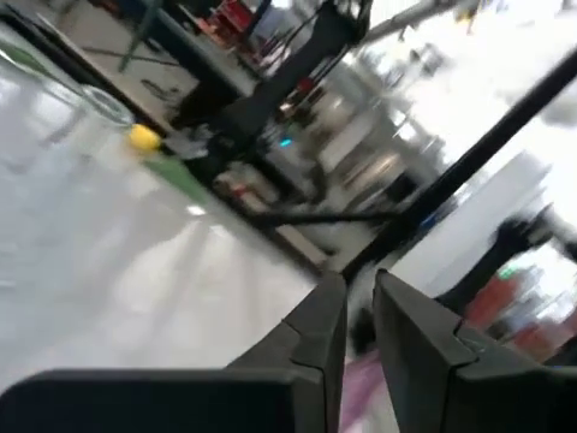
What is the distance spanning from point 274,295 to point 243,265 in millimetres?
69

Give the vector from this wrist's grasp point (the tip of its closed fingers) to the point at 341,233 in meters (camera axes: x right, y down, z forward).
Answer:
(0.100, 0.019, 0.757)

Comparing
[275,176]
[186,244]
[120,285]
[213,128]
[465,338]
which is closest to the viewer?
[465,338]

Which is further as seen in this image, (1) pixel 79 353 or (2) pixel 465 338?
(1) pixel 79 353

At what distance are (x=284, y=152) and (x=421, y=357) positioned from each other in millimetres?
1393

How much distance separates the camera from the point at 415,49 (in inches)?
129.47

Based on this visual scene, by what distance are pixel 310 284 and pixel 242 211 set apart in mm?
204

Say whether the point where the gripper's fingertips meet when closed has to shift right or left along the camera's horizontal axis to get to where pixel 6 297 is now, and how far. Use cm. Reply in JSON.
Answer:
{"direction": "left", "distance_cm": 21.3}

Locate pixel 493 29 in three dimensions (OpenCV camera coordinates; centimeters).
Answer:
(168.5, -154.0, 304.5)

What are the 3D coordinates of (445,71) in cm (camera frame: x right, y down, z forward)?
(134.7, -124.3, 322.4)

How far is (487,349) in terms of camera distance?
61 millimetres

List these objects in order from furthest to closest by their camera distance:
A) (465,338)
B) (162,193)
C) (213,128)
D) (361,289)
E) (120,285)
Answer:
(361,289), (213,128), (162,193), (120,285), (465,338)

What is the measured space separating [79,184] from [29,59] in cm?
25.0

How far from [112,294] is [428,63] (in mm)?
3502

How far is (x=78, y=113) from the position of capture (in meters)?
0.563

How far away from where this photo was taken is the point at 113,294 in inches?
14.27

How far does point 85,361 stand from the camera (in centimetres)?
29.2

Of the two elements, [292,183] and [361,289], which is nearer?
[361,289]

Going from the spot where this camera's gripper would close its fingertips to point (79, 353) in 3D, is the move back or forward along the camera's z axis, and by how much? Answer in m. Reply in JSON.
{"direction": "forward", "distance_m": 0.186}

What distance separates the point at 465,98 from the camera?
10.517ft

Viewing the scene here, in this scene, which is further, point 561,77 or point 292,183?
point 292,183

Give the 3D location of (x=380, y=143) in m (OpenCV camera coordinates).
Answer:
(0.844, -0.662, 3.499)

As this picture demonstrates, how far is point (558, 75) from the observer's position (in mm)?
646

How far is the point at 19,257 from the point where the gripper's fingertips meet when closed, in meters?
0.307

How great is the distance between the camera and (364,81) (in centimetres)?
345.4

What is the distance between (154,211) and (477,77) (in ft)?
11.045

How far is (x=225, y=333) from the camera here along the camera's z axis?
447mm
